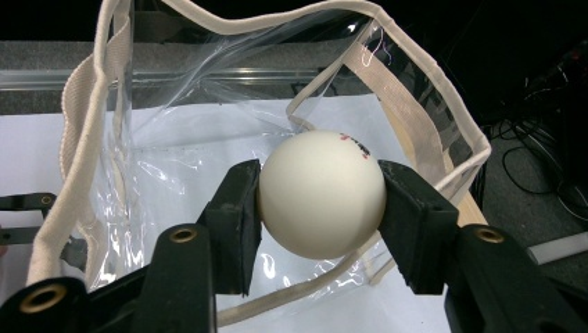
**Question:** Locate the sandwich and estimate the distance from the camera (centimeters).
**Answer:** Sandwich not found.

**Question:** What is the distance between the camera and pixel (244, 224)?
**Answer:** Approximately 7.5 cm.

**Question:** Which is closer to where the photo was taken from, pixel (484, 212) or pixel (395, 156)?
**Answer:** Pixel (395, 156).

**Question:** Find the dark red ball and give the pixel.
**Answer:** Not in this picture.

**Question:** Point to a white ball.
**Answer:** (321, 193)

